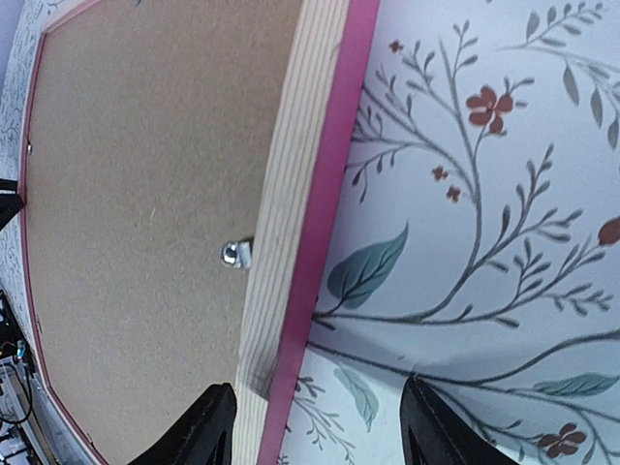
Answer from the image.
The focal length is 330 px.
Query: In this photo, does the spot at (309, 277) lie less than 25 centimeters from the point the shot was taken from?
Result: yes
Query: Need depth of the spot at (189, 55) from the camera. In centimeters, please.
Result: Around 11.1 centimeters.
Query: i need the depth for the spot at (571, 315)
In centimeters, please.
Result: Roughly 7.0 centimeters.
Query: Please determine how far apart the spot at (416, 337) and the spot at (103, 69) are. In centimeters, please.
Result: It's about 20.0 centimeters.
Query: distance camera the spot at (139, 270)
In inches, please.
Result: I'd estimate 5.5 inches.
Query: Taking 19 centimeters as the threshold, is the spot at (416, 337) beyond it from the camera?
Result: no
